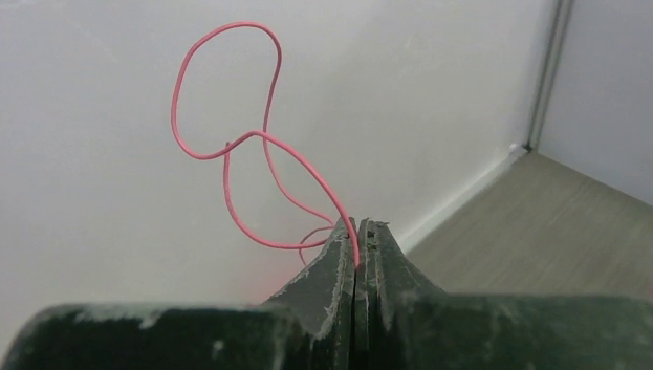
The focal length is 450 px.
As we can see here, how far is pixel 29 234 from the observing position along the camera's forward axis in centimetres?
41.8

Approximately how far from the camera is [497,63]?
0.80 meters

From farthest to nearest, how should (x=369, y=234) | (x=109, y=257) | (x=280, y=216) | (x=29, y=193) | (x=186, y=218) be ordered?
(x=280, y=216) → (x=186, y=218) → (x=109, y=257) → (x=29, y=193) → (x=369, y=234)

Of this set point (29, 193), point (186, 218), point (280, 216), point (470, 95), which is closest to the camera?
point (29, 193)

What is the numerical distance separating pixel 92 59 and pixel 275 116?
0.648ft

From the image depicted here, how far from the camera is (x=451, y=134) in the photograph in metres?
0.80

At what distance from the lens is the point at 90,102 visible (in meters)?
0.40

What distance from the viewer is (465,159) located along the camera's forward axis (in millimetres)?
887

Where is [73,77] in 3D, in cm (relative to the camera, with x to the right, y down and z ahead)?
(-20.1, -8.7, 38.1)

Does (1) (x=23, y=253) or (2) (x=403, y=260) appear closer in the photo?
(2) (x=403, y=260)

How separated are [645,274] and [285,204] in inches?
24.56

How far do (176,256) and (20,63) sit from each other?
0.826 ft

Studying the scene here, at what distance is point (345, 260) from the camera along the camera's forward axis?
0.10 meters

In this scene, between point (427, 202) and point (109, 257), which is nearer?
point (109, 257)

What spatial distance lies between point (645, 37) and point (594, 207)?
33.0 cm

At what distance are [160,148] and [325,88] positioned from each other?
0.21m

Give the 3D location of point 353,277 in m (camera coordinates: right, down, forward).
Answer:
(0.006, 0.019, 0.095)

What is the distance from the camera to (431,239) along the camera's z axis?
0.84 meters

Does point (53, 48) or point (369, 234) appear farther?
point (53, 48)

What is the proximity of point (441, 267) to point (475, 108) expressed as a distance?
300mm

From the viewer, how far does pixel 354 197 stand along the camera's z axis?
70.0cm

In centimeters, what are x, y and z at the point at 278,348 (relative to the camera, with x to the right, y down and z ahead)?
(-0.3, 1.2, 3.3)

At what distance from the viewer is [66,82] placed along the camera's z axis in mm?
379
